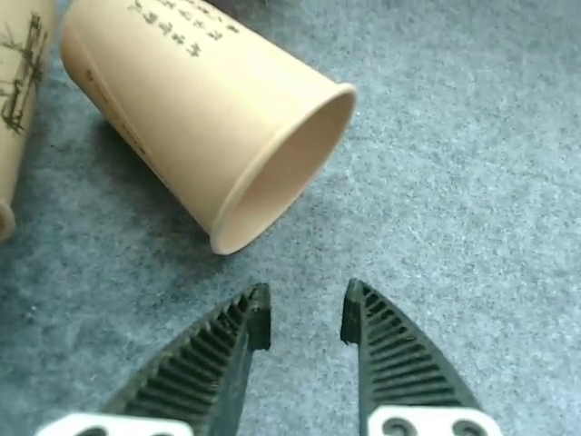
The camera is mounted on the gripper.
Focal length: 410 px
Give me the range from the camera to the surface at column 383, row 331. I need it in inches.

4.1 in

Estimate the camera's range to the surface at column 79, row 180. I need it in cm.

16.8 cm

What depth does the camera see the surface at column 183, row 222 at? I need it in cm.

17.2 cm

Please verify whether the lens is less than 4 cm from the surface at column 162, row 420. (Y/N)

N

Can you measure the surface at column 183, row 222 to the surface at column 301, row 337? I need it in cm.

6.9 cm

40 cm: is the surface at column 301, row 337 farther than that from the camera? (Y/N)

N

